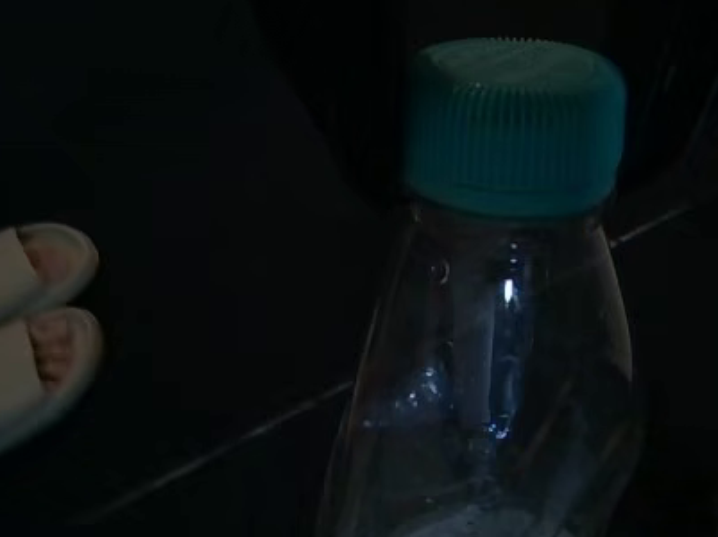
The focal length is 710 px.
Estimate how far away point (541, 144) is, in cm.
7.9
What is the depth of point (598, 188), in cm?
8.4
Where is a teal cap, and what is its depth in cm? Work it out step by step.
Position in the image: (516, 122)
Edge pixels: (406, 124), (623, 134)
Apparent size = sqrt((623 - 406)^2 + (134 - 124)^2) = 217 px
Actual size ≈ 2.5 cm
Distance from the camera = focal length * actual size / apparent size = 710 * 2.5 / 217 = 8.2 cm
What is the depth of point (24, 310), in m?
0.50
